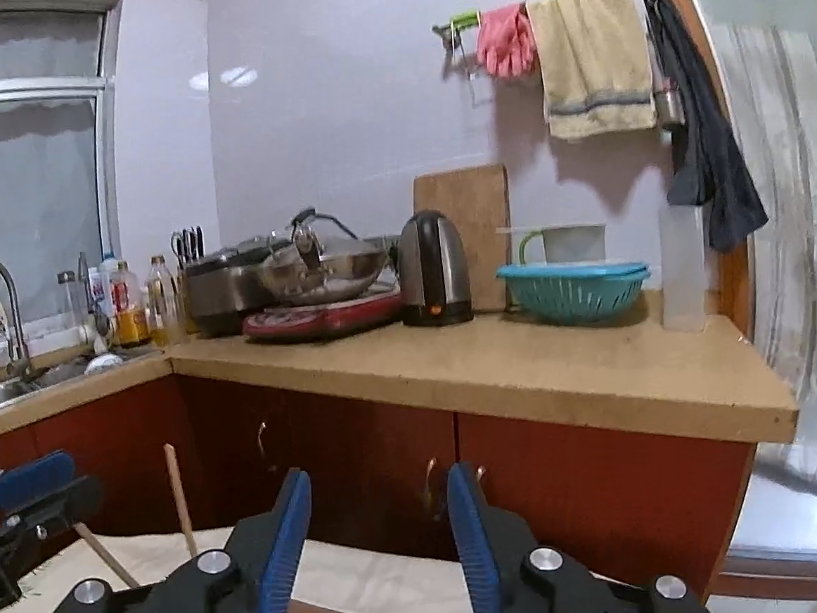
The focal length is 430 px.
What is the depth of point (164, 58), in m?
1.250
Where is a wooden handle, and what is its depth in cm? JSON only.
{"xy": [171, 457], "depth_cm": 28.2}
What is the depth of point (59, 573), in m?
0.436
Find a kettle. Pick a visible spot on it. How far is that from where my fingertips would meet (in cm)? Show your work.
Where the fingertips would meet: pixel (381, 490), depth ~ 12.9 cm
Kettle: pixel (429, 254), depth ~ 78.5 cm
Forward = object depth - fingertip depth = 78.5 - 12.9 = 65.6 cm
Right of the fingertips ~ 9.6 cm
Down from the fingertips ~ -25.6 cm
Distance = sqrt(forward**2 + right**2 + down**2) = sqrt(65.6**2 + 9.6**2 + (-25.6)**2) = 71.1 cm
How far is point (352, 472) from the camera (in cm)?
66.4
